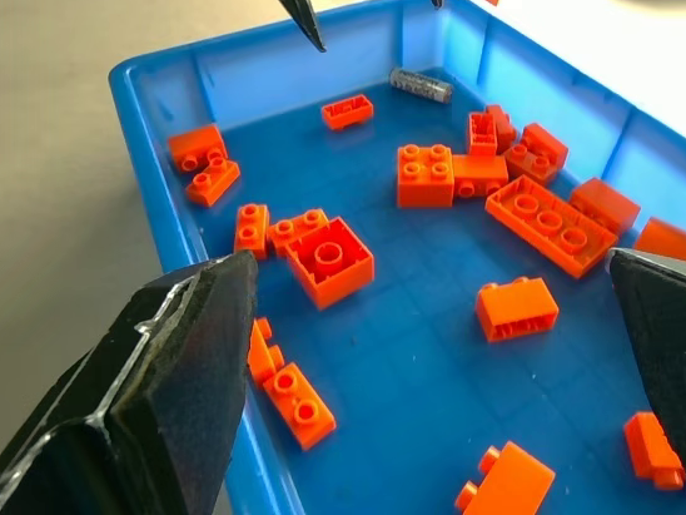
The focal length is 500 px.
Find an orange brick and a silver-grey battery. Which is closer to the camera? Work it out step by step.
Orange brick: pixel (424, 186), depth ~ 26.1 cm
Silver-grey battery: pixel (427, 88), depth ~ 32.9 cm
Depths: 26.1 < 32.9
Answer: orange brick
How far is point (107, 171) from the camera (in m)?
0.30
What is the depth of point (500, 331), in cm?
21.7
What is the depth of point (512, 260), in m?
0.25
